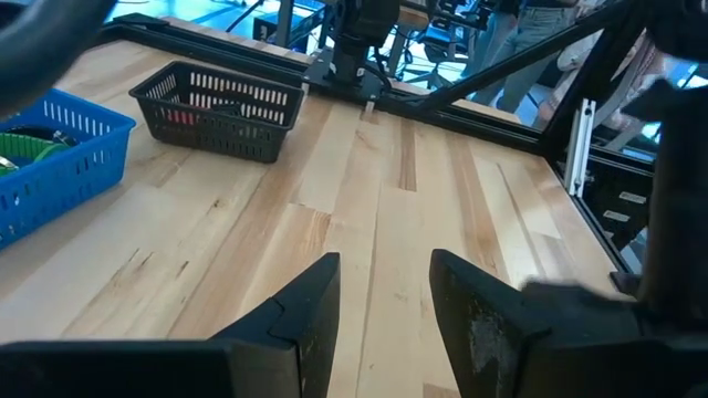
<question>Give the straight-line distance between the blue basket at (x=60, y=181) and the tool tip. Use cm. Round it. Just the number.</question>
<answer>26</answer>
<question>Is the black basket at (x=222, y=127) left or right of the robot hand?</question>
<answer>left</answer>
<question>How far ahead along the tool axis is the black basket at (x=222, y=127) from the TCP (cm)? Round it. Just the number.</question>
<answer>26</answer>
